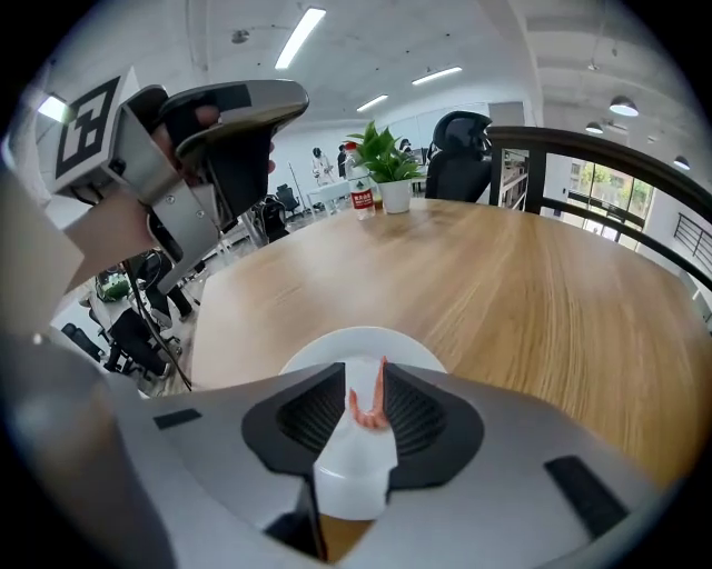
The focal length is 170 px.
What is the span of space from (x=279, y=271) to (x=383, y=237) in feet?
0.818

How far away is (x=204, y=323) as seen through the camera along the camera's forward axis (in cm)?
26.3

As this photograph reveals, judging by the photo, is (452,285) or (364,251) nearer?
(452,285)

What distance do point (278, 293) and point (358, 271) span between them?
14.9 cm

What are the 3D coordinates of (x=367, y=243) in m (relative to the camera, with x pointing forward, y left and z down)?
(0.370, -0.020, -0.089)

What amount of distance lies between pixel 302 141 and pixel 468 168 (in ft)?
19.055

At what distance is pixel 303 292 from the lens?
0.272m

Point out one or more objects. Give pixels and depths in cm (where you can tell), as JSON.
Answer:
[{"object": "red-labelled bottle", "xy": [362, 192], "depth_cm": 46.6}, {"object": "potted plant", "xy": [384, 157], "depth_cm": 41.9}, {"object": "office chair", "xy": [462, 137]}, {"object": "shrimp", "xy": [369, 420], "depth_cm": 10.9}, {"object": "plate", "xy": [323, 355], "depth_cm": 15.7}, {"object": "black railing", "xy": [601, 146]}]

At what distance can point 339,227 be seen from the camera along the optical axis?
517 millimetres

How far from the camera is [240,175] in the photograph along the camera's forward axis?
0.359 feet

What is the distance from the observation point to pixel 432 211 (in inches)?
18.46

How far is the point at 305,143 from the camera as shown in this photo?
167.82 inches

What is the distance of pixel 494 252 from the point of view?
0.245 metres

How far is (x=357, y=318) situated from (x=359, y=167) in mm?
422

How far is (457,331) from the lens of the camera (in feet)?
0.513

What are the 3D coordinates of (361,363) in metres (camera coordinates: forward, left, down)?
(0.151, -0.002, 0.077)

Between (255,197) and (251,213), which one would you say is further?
(251,213)

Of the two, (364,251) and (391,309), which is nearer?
(391,309)
